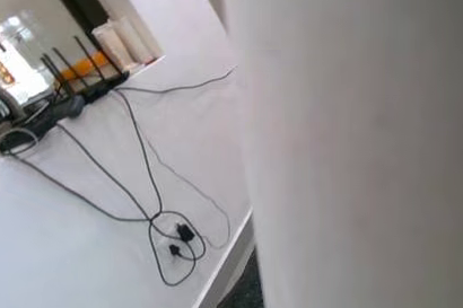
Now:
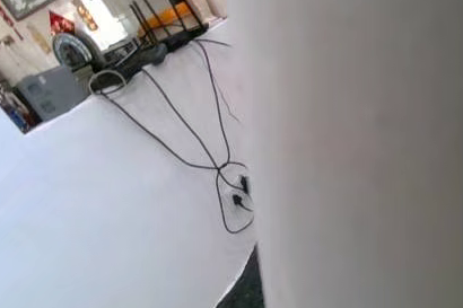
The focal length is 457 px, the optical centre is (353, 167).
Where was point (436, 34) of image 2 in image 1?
out of view
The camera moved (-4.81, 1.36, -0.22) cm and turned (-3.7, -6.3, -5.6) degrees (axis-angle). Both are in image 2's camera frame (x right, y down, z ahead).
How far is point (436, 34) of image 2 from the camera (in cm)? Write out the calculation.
Same point in image 1: out of view, so can't triangulate
Depth ≈ 4.2 cm
